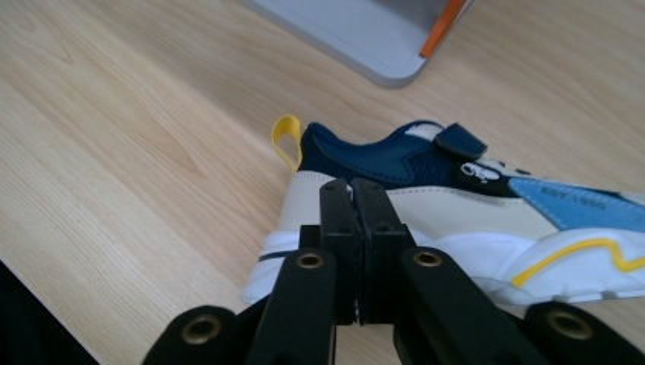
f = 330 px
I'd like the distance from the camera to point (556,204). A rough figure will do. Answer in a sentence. Looking through the camera, point (556,204) is about 13 centimeters away.
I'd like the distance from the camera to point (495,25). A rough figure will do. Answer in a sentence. Looking through the camera, point (495,25) is about 27 centimeters away.
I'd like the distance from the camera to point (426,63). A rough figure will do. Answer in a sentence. Looking through the camera, point (426,63) is about 25 centimeters away.
